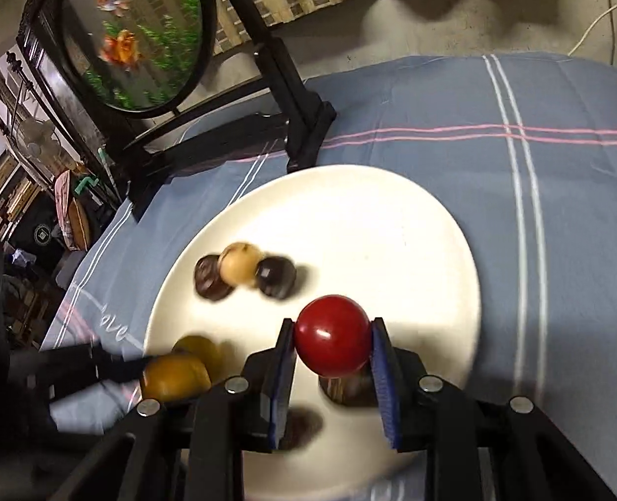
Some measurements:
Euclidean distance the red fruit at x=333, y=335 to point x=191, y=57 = 347 mm
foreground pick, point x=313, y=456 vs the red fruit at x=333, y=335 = the red fruit at x=333, y=335
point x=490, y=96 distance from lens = 244 mm
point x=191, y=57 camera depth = 285 mm
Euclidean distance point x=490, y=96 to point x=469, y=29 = 633 mm
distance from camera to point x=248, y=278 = 230 mm
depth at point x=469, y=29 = 594 mm
